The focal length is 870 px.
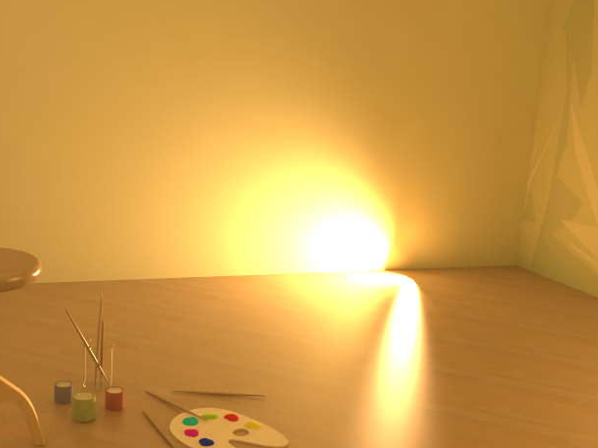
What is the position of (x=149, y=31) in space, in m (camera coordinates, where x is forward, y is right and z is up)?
(4.02, -0.70, 0.90)

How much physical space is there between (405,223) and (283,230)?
2.38 feet

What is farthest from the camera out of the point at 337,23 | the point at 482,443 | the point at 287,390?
the point at 337,23

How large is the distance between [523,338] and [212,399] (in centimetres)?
159

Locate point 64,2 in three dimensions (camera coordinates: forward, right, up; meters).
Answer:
(3.83, -1.04, 0.99)

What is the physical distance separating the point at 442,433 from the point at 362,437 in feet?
0.89

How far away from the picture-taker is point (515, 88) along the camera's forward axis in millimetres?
4948

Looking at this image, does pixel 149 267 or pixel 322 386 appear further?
pixel 149 267

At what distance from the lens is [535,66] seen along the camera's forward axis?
196 inches

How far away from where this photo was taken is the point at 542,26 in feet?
16.2

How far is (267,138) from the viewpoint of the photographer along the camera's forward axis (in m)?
4.38

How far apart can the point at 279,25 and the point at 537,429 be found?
2333mm

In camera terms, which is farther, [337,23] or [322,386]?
[337,23]

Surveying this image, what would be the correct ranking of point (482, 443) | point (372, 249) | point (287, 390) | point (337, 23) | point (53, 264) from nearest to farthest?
point (482, 443)
point (287, 390)
point (53, 264)
point (337, 23)
point (372, 249)

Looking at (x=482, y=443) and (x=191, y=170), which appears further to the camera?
(x=191, y=170)

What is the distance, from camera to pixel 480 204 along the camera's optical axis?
5.02 m

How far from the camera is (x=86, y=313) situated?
3.65 metres

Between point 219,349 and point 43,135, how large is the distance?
1.36 m

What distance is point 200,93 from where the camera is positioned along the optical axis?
13.7ft

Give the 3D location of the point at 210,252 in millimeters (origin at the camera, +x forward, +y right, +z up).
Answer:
(4381, -450, -144)

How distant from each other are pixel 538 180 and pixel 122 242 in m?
2.39

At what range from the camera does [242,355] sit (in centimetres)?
331

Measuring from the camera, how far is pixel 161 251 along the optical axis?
427 centimetres
